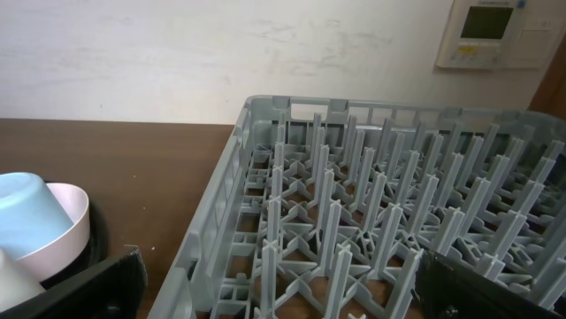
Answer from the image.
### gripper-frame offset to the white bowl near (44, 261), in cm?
In the end effector's own frame, reaching the white bowl near (44, 261) takes a move of 22.2 cm to the left, 12.8 cm down and 12.9 cm forward.

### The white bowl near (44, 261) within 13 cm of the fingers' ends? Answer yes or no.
no

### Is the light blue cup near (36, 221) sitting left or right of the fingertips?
I'm going with left.

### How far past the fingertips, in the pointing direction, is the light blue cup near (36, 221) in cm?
About 14.3 cm, forward only.

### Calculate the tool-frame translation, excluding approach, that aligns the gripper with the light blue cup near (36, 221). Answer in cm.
You'd move 22.8 cm to the left and 9.3 cm down.

